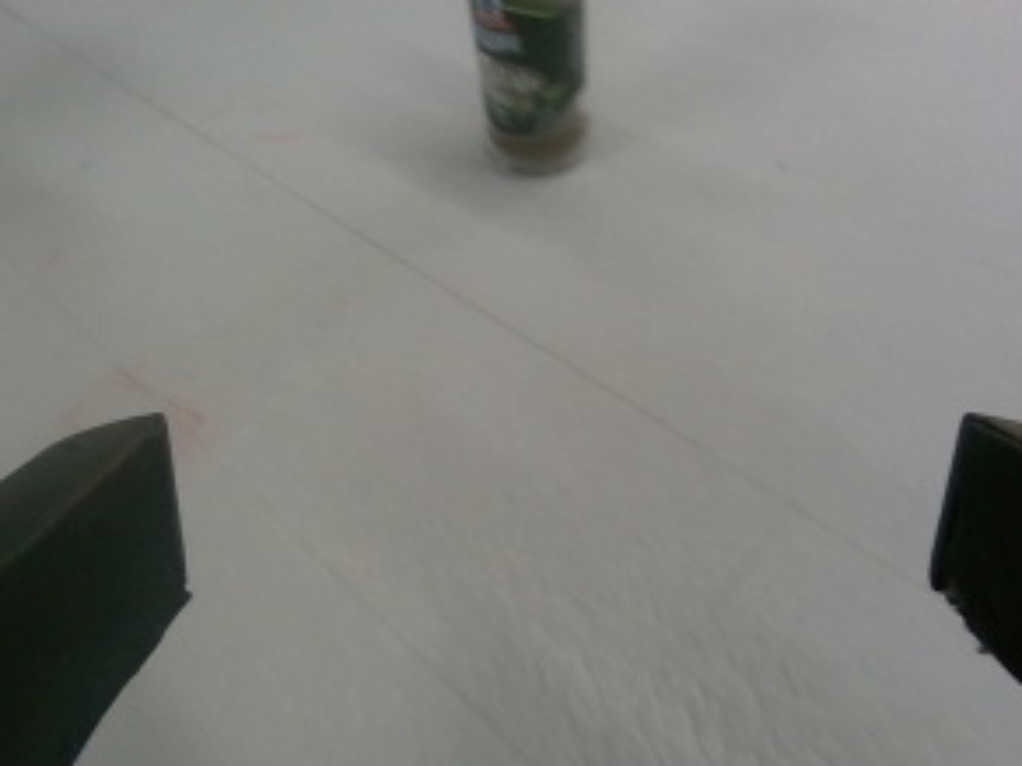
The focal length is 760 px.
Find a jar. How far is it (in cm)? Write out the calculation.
Location: (526, 71)
Edges: (479, 75), (581, 73)
Size in pixels = √((581 − 479)² + (75 − 73)²) = 102 px
Real size ≈ 3.4 cm
Distance from the camera = focal length × real size / size in pixels = 760 × 3.4 / 102 = 25.3 cm
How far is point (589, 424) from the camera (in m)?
0.22
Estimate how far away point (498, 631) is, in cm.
19.0
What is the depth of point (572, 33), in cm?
24.1
